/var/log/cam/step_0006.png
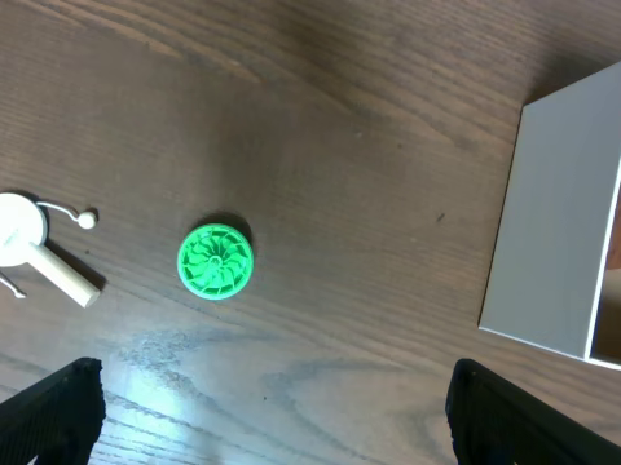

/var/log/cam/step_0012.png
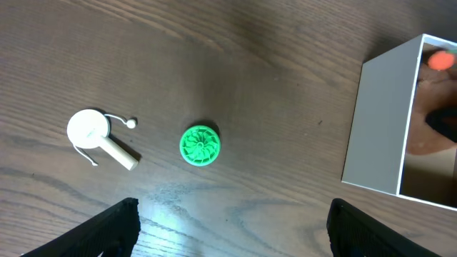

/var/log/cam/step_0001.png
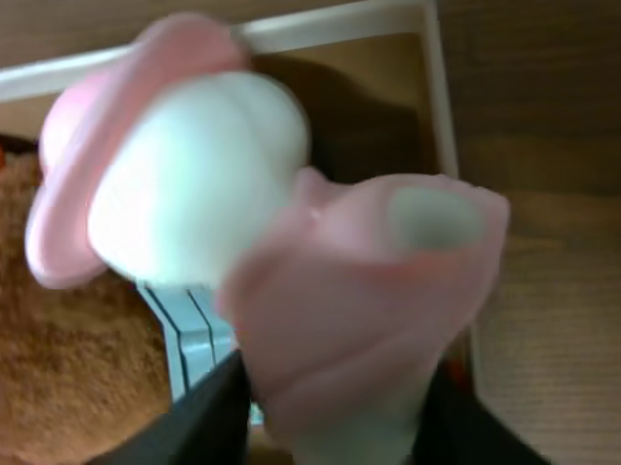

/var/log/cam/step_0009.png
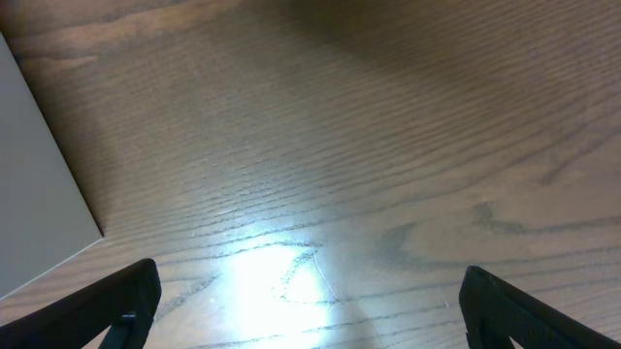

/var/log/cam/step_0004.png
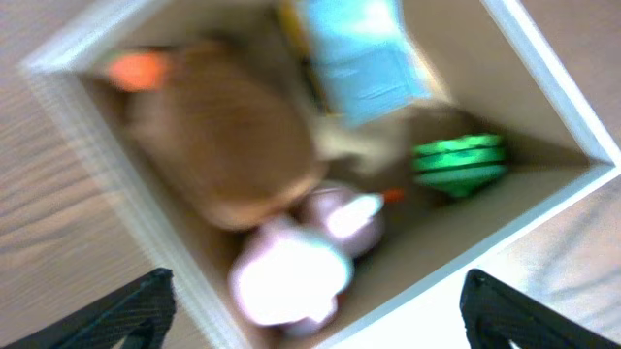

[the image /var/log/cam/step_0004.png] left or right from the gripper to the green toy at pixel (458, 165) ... right
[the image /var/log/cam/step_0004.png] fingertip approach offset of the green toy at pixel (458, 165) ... 120mm
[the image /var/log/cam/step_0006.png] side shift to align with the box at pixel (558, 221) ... right 193mm
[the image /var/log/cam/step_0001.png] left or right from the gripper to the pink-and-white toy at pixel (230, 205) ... left
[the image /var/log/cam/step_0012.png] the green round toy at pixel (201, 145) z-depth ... 297mm
